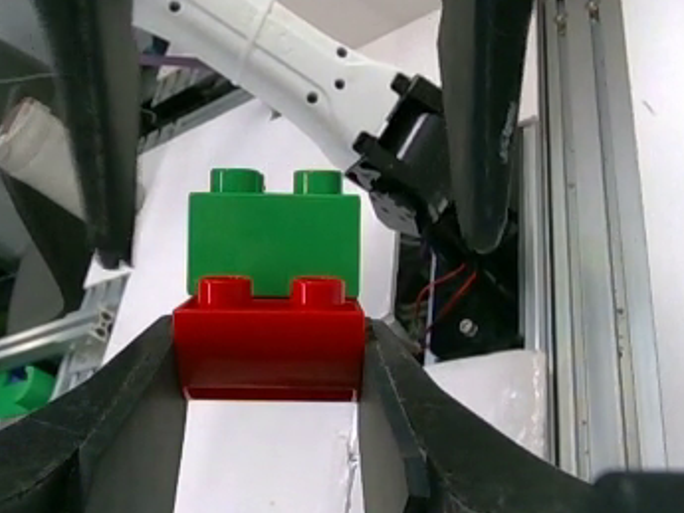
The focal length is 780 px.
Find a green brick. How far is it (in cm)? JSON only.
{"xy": [274, 240], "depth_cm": 14.0}
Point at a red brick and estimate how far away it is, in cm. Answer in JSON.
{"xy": [268, 343], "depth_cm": 12.9}
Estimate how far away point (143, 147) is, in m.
1.079
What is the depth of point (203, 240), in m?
0.140
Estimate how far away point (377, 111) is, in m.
0.487
